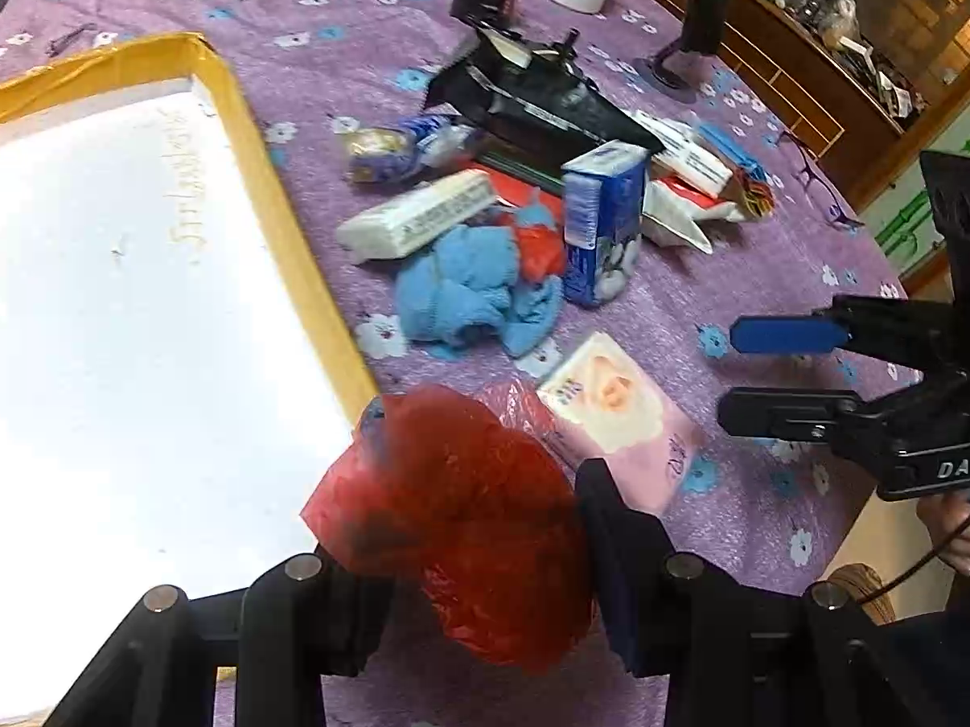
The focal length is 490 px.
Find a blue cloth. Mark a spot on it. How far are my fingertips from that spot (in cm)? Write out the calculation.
Where the fingertips would meet: at (493, 469), depth ≈ 13.1 cm
Blue cloth: at (458, 293), depth ≈ 19.6 cm
Ahead = object depth − fingertip depth = 19.6 − 13.1 = 6.5 cm
Right of the fingertips ≈ -1.4 cm
Down from the fingertips ≈ -5.4 cm
Straight-line distance = √(ahead² + right² + down²) = √(6.5² + (-1.4)² + (-5.4)²) = 8.6 cm
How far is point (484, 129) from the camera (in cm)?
26.4
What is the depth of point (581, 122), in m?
0.246
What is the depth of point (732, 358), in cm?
28.6
